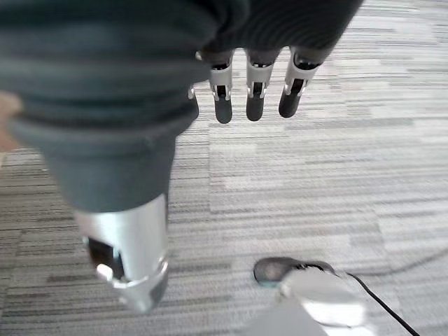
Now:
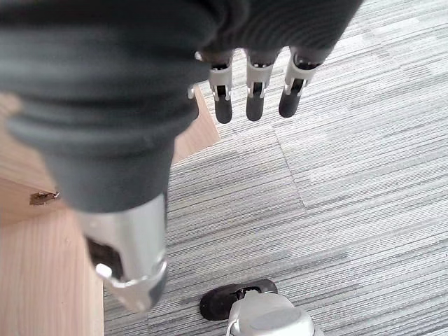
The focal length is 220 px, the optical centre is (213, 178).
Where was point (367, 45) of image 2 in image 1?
[324, 74]
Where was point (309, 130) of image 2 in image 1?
[242, 139]
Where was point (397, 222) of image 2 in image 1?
[288, 244]
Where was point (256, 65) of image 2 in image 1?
on the gripper
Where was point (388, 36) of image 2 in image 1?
[345, 70]
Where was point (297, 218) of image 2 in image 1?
[198, 220]
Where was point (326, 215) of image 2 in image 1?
[226, 224]
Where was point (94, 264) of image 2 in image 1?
on the gripper
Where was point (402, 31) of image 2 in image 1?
[360, 68]
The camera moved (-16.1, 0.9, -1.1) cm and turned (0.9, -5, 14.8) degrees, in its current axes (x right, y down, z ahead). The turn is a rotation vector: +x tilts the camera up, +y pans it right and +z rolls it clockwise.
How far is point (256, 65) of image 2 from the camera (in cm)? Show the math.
Same point in image 1: it moves with the camera, so can't triangulate
Depth by eye ≈ 14.6 cm
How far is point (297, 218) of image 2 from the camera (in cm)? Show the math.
Same point in image 1: (198, 220)
Lens distortion: small
With the camera's turn undone = (198, 220) rotated by (-0.9, 5, -14.8) degrees = (229, 224)
Parallax in x = 229 − 297 = -68 px
Pixels from centre = 229 − 213 = 16 px
Depth = (focal length × move right − pixels from centre × move ahead) ÷ parallax = (220 × (-16.1) − 16 × (-1.1)) ÷ (-68) = (-3542 − (-17.6)) ÷ (-68) = -3524.4 ÷ (-68) = 51.8 cm
